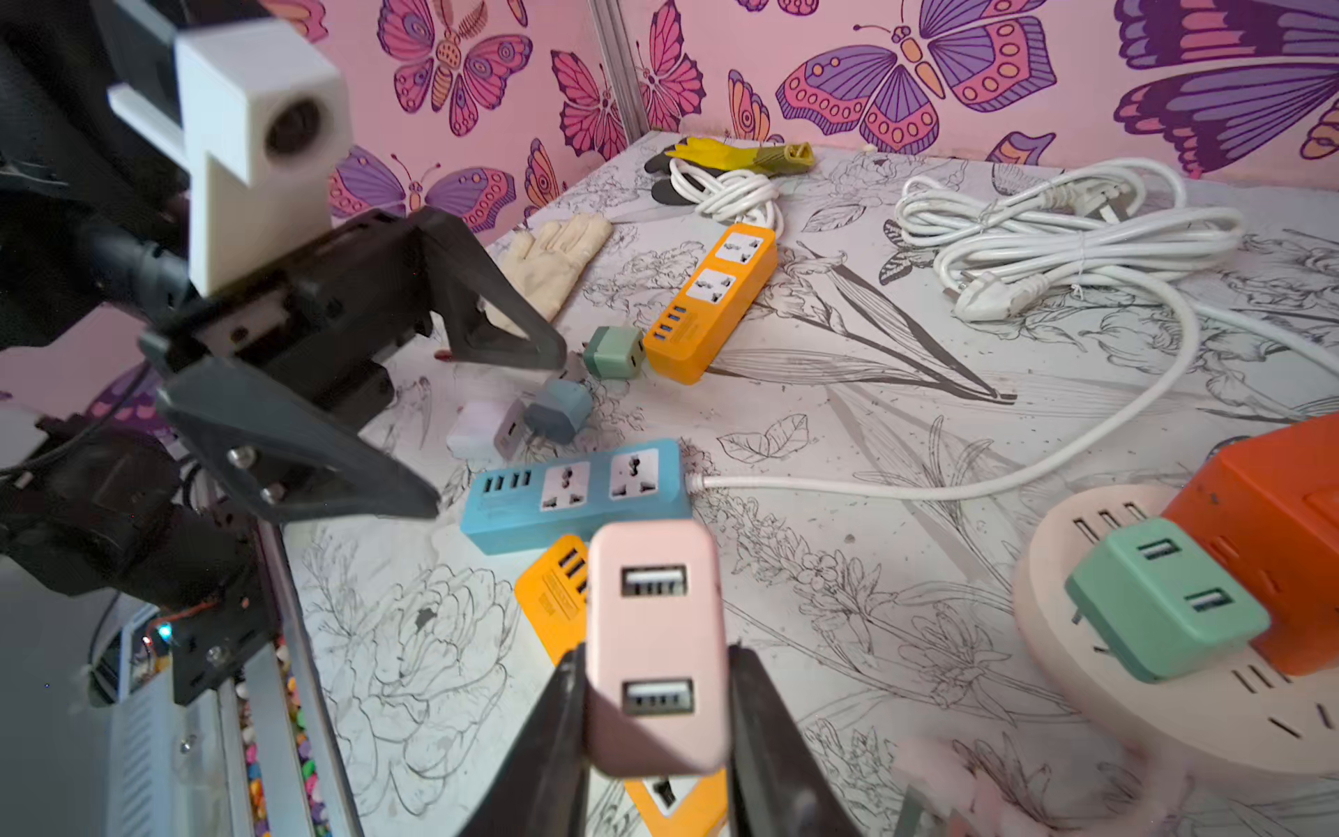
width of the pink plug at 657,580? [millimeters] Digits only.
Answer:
25
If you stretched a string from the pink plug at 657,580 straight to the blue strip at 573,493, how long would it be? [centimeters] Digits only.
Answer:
23.9
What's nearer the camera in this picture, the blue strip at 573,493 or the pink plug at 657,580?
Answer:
pink plug
